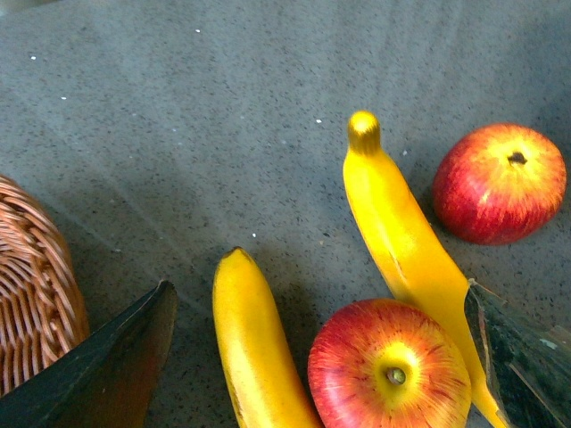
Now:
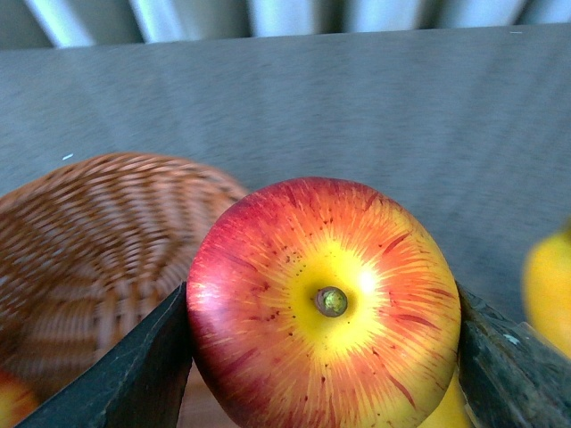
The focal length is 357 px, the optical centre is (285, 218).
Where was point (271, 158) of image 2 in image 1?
[99, 125]
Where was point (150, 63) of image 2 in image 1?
out of view
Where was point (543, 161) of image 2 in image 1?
[386, 62]
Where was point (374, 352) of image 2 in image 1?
moved
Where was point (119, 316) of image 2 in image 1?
out of view
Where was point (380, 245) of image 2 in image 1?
moved
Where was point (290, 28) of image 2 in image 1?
out of view
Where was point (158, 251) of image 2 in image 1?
out of view
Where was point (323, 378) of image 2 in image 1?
moved
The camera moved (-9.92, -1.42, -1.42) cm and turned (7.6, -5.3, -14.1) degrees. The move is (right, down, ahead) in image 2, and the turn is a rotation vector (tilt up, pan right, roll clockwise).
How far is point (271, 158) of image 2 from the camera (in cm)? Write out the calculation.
In image 1: (99, 125)
Lens distortion: small
With the camera's turn undone = (99, 125) rotated by (-7.6, 5.3, 14.1) degrees = (164, 141)
Disparity in x = 164 - 271 = -107 px
Pixels from centre = 164 - 285 = -121 px
Depth = (focal length × move right - pixels from centre × move ahead) / disparity = (357 × (-9.92) - (-121) × (-1.42)) / (-107) = (-3541.44 - 171.82) / (-107) = -3713.26 / (-107) = 34.7 cm
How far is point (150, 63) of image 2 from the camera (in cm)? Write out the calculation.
In image 1: out of view, so can't triangulate
Depth by eye ≈ 43.7 cm
